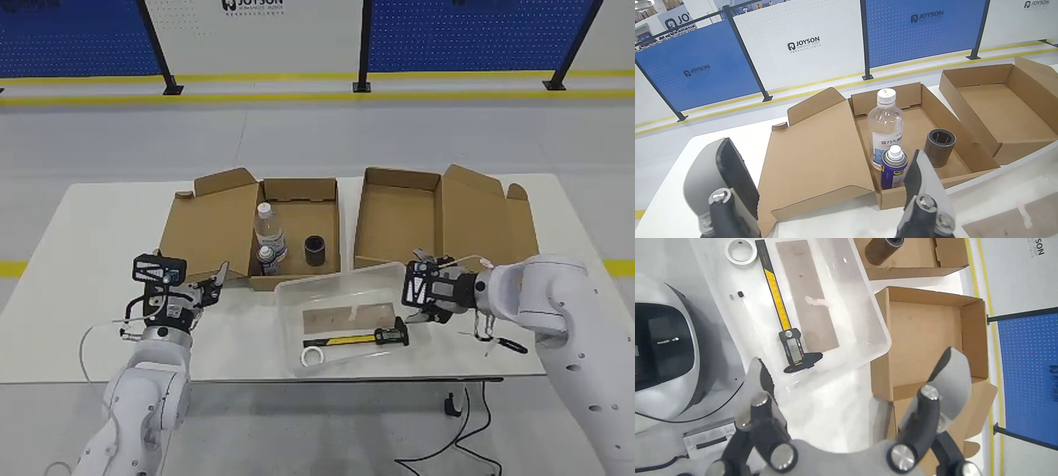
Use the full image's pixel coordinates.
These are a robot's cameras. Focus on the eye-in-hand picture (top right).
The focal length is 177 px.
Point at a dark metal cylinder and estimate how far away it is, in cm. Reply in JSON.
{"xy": [940, 147], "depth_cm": 33.4}
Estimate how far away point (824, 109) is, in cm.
53.8
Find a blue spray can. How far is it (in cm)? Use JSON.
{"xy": [893, 168], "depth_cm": 29.8}
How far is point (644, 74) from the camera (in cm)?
221.7
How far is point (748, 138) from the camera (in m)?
0.586
